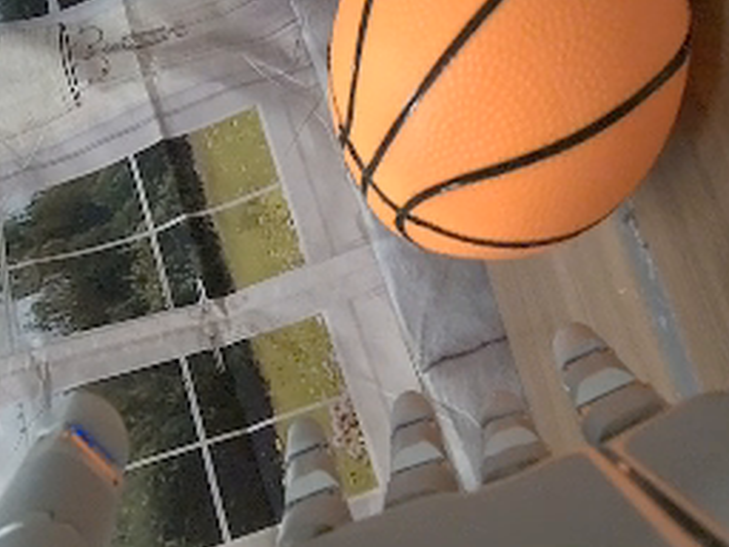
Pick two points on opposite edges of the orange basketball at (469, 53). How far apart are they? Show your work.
Physical span ≈ 10.2 cm
Opposite edges: (331, 42), (683, 71)
Span in pixels = √((683 - 331)² + (71 - 42)²) = 353 px
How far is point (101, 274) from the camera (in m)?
0.557
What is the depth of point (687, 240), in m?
0.233
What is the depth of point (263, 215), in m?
0.575
